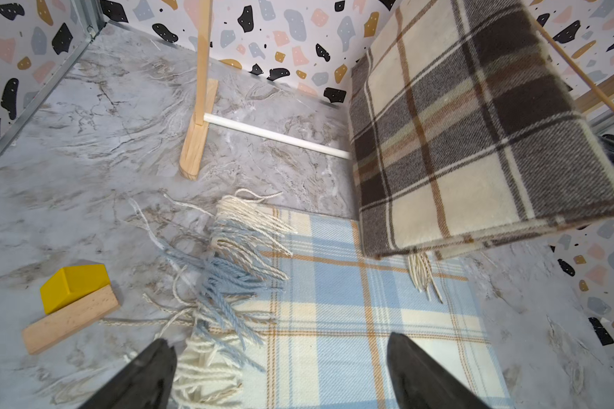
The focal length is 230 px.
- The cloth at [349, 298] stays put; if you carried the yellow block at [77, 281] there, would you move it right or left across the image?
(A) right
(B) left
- (A) right
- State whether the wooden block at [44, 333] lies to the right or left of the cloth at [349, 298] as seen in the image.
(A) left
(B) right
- (A) left
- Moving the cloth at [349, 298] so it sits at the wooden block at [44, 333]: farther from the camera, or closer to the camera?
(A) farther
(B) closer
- (B) closer
